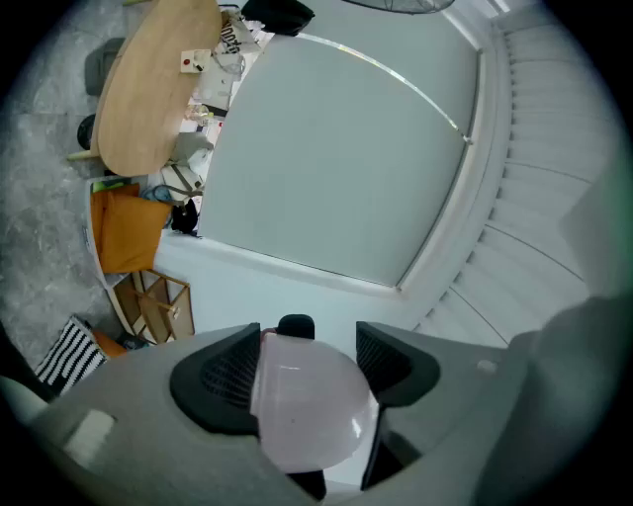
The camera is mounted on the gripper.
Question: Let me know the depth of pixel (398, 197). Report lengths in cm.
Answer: 111.4 centimeters

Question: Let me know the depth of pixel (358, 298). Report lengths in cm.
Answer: 121.0 centimeters

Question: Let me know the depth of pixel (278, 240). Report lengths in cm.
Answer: 110.4 centimeters

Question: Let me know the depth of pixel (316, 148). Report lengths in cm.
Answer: 88.8 centimeters

